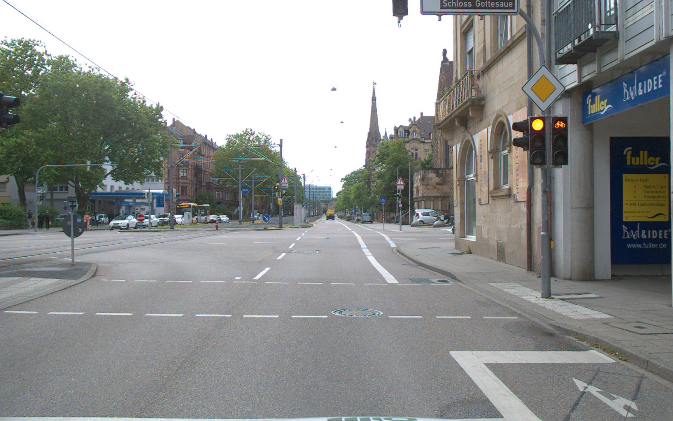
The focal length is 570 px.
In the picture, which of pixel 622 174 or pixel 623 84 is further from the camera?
pixel 622 174

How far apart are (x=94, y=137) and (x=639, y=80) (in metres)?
66.8

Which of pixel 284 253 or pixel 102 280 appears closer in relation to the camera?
pixel 102 280

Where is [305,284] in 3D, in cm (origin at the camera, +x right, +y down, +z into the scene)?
(-77, 154, 1187)

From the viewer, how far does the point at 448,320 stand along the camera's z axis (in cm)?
785

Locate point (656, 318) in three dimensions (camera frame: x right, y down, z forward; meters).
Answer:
(4.29, 1.44, 7.71)

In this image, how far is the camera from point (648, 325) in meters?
7.19

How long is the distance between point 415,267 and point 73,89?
59.8 meters

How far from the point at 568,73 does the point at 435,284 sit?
5182 millimetres

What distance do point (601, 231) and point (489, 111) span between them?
5.92 metres

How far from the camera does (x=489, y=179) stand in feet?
56.4

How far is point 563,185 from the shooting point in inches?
488

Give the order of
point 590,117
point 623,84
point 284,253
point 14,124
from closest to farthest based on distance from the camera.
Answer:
point 14,124
point 623,84
point 590,117
point 284,253

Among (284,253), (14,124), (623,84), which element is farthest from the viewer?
(284,253)

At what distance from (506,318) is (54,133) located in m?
69.7

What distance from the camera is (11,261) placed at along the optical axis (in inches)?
653

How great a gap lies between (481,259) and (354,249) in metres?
8.01

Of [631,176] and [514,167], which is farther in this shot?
[514,167]

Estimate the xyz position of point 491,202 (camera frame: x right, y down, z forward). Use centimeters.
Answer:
(452, -13, 1708)

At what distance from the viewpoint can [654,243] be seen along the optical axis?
12.3m

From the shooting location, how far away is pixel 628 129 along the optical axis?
40.4 feet

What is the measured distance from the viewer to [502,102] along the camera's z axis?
52.3ft

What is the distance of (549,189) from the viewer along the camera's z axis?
12.7 meters
